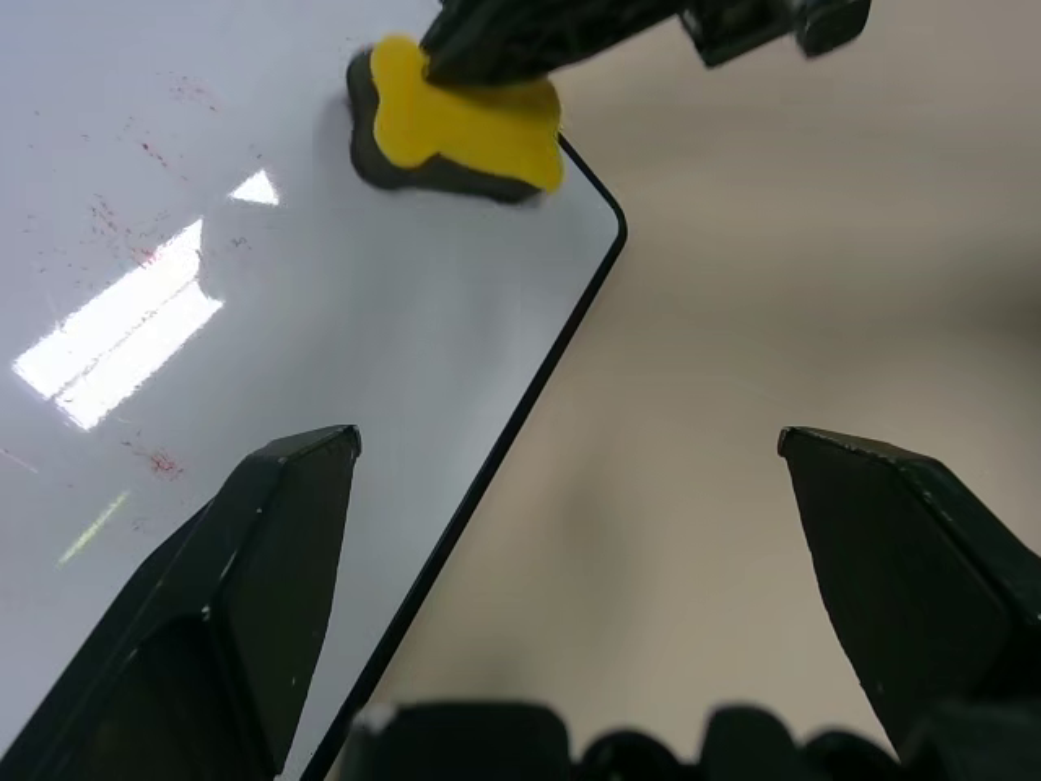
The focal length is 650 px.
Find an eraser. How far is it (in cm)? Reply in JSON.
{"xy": [466, 122], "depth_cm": 17.5}
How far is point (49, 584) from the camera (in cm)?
12.3
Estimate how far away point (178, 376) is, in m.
0.15
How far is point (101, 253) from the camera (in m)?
0.14
